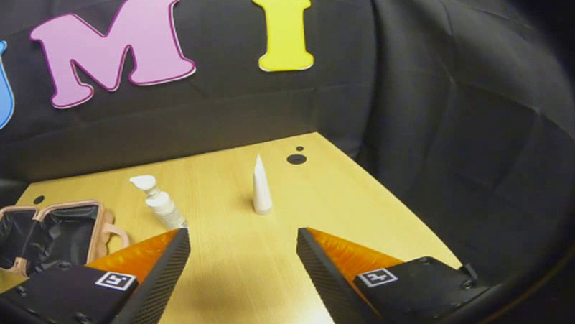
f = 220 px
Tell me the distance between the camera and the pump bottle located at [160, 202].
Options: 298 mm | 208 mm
298 mm
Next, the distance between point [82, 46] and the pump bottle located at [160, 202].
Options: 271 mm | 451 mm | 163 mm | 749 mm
451 mm
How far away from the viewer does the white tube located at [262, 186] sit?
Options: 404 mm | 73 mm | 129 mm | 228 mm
404 mm
